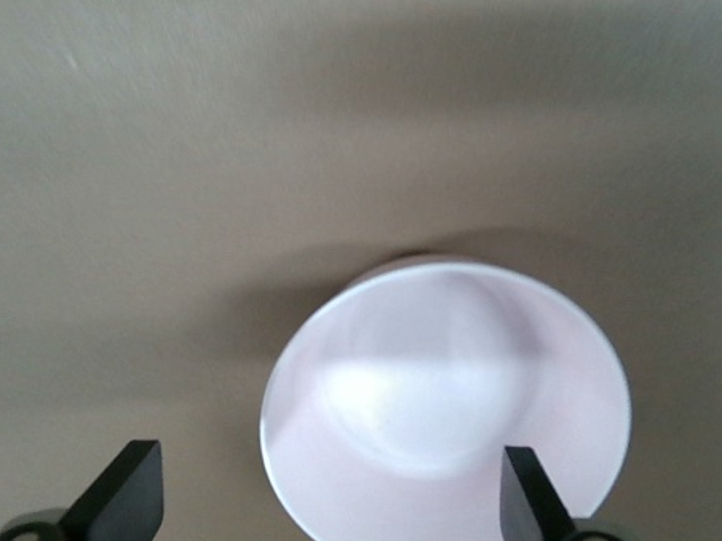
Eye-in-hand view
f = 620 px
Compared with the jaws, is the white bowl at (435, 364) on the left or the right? Right
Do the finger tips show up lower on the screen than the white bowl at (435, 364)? Yes
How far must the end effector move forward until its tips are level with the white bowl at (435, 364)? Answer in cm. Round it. ~8 centimetres
